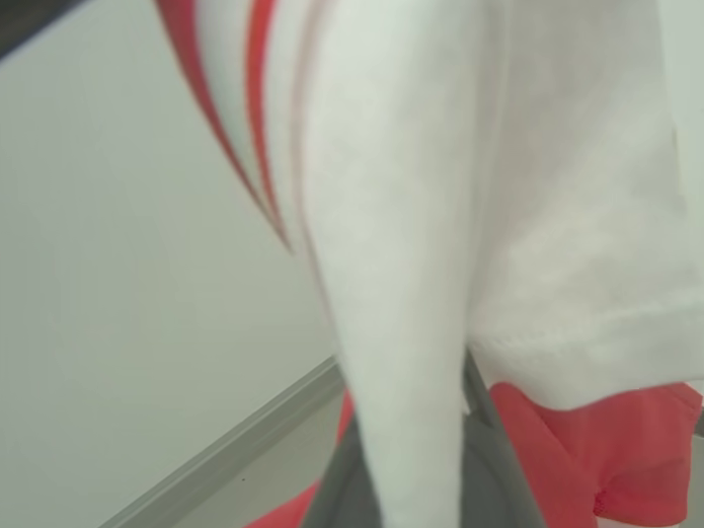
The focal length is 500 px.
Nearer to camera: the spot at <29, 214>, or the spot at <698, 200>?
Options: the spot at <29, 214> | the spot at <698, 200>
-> the spot at <698, 200>
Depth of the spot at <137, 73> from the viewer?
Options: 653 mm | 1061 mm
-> 653 mm
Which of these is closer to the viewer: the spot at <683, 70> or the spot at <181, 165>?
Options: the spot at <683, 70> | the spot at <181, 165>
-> the spot at <683, 70>
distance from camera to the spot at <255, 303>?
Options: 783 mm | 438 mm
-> 783 mm
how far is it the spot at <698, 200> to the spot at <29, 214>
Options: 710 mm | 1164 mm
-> 710 mm
